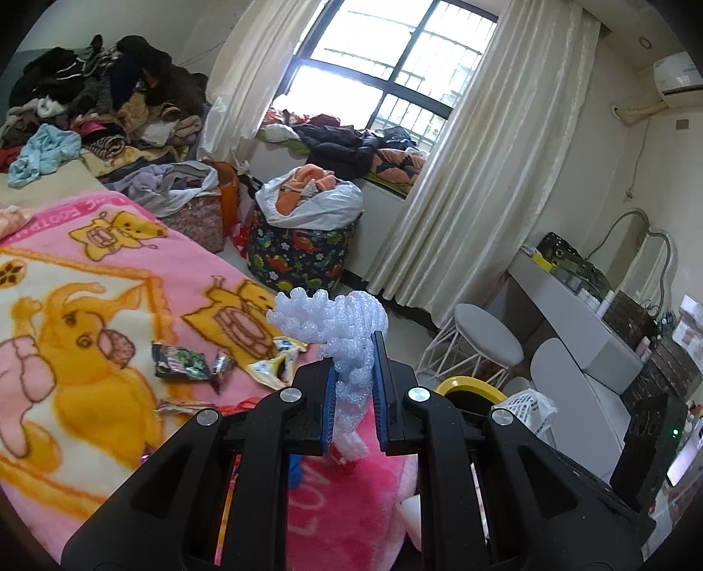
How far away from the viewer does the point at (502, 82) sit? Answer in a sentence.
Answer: The camera is 37.4 inches from the point at (502, 82).
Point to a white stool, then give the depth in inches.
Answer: (483, 343), 33.4 inches
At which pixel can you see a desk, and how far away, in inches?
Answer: (571, 308), 28.1 inches
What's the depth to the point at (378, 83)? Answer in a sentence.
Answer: That's 71.6 inches.
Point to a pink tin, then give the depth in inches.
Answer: The camera can't see the pink tin from here.
